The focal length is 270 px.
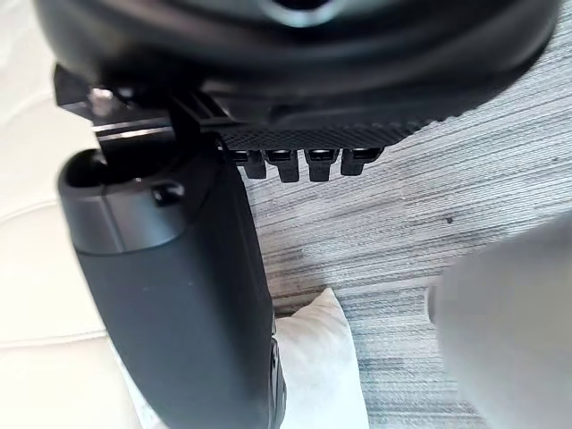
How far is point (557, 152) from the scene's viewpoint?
448mm

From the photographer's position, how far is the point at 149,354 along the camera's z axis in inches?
2.12

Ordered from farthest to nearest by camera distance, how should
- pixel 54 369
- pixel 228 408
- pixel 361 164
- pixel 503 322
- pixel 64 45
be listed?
pixel 54 369, pixel 503 322, pixel 361 164, pixel 228 408, pixel 64 45

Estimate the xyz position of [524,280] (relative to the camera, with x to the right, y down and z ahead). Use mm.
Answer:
(117, 31, 135)

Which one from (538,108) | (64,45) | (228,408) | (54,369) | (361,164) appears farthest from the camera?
(538,108)

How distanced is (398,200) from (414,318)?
22.8 cm

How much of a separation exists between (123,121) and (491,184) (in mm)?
585

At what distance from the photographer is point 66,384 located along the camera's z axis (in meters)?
0.311

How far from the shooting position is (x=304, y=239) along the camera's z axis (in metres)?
0.627

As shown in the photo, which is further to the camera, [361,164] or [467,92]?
[361,164]

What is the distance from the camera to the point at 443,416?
45.4cm

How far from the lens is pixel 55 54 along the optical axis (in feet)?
0.147

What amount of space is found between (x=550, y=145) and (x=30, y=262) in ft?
2.704

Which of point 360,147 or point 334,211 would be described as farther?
point 334,211

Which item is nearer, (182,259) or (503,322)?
(182,259)

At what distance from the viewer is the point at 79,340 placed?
1.078 feet

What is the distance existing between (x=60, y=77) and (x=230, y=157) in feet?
0.107

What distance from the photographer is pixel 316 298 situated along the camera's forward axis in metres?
0.562

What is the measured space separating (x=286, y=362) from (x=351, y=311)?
20.9cm

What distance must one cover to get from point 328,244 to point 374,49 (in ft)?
1.854

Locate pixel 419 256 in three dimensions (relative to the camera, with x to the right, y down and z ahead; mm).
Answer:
(243, 72, 514)

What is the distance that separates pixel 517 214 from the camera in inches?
18.01

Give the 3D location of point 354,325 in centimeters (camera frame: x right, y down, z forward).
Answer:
(12.5, 21.7, 54.4)
